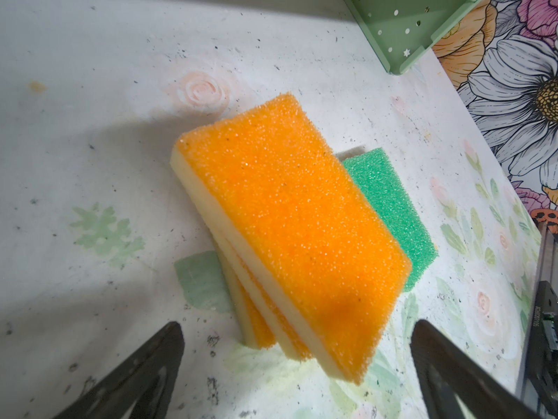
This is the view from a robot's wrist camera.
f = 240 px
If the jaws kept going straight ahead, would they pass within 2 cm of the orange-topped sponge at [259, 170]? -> no
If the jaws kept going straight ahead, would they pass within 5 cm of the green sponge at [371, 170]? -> no
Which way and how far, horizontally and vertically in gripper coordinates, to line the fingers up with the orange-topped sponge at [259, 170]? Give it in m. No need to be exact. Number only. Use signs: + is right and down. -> [-0.02, -0.05]
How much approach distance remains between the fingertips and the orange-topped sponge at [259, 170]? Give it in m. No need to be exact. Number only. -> 0.04
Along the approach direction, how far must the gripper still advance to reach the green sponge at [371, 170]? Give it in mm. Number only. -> 150
